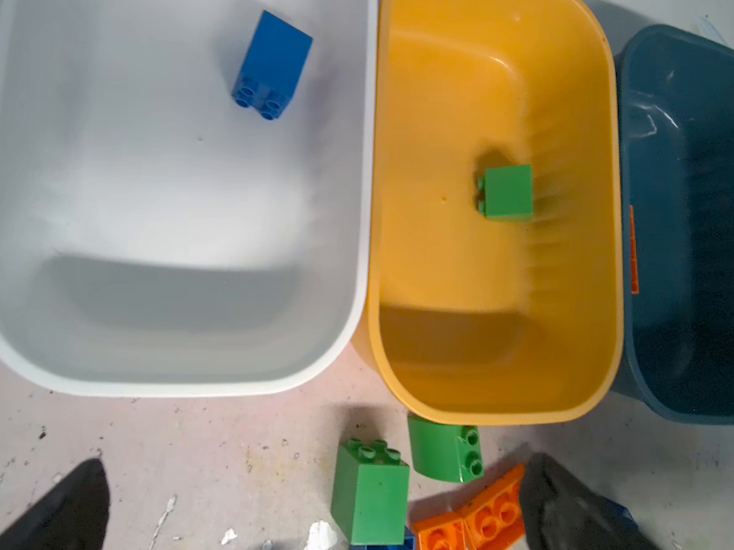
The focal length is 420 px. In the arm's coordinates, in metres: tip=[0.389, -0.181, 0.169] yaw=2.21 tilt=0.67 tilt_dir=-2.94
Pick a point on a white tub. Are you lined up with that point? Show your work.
White tub: at (149, 387)
Where the gripper would land if lowered vertically: (243, 382)
Gap right in the image ~ -0.037 m
Gap up in the image ~ 0.000 m
Image right, in the arm's axes = (cos(yaw), sin(yaw)) = (cos(2.21), sin(2.21)) = (-0.597, 0.803)
Image up, in the arm's axes = (-sin(yaw), cos(yaw)) = (-0.803, -0.597)
Move = gap right * image right + gap up * image up = -0.037 * (-0.597, 0.803) + 0.000 * (-0.803, -0.597) = (0.022, -0.030) m
New position = tip + move = (0.389, -0.181) + (0.022, -0.030) = (0.411, -0.211) m
Distance to move = sqrt(0.022**2 + (-0.030)**2) = 0.037 m
Lined up (within 0.02 m)? 0.037 >= 0.02, so no
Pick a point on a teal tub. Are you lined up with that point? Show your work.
Teal tub: at (716, 415)
Where the gripper would land if lowered vertically: (243, 382)
Gap right in the image ~ 0.293 m
Gap up in the image ~ -0.040 m
Image right, in the arm's axes = (cos(yaw), sin(yaw)) = (cos(2.21), sin(2.21)) = (-0.597, 0.803)
Image up, in the arm's axes = (-sin(yaw), cos(yaw)) = (-0.803, -0.597)
Move = gap right * image right + gap up * image up = 0.293 * (-0.597, 0.803) + (-0.040) * (-0.803, -0.597) = (-0.143, 0.259) m
New position = tip + move = (0.389, -0.181) + (-0.143, 0.259) = (0.246, 0.078) m
Distance to move = sqrt((-0.143)**2 + 0.259**2) = 0.296 m
Lined up (within 0.02 m)? 0.296 >= 0.02, so no
